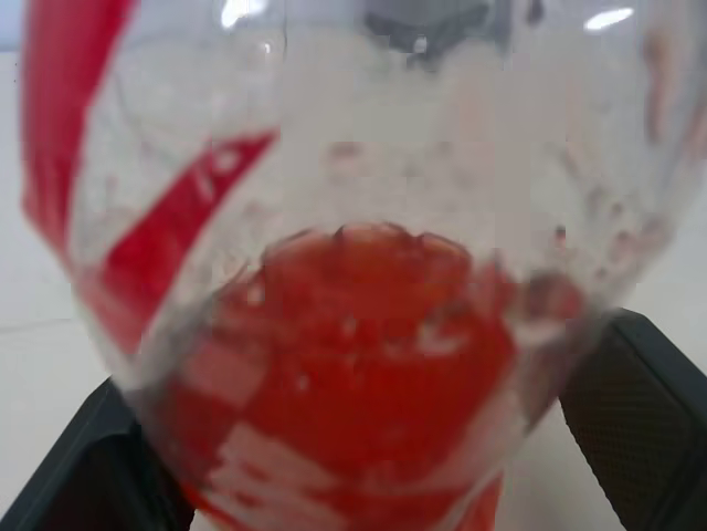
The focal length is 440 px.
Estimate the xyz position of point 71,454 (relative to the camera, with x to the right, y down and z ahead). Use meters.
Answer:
(-0.040, 0.026, 0.060)

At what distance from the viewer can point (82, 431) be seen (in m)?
0.063

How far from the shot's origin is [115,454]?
0.205 ft

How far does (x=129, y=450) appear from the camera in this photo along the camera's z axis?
2.49 inches

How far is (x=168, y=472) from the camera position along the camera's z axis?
69 millimetres

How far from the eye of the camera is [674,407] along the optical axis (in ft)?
0.200

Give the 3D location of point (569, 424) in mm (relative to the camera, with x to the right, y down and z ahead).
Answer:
(42, 31, 85)

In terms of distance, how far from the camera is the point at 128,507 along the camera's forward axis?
2.55 inches

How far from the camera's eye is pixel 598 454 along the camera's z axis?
3.01 inches

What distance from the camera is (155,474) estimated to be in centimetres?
6.7

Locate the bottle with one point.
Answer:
(354, 278)
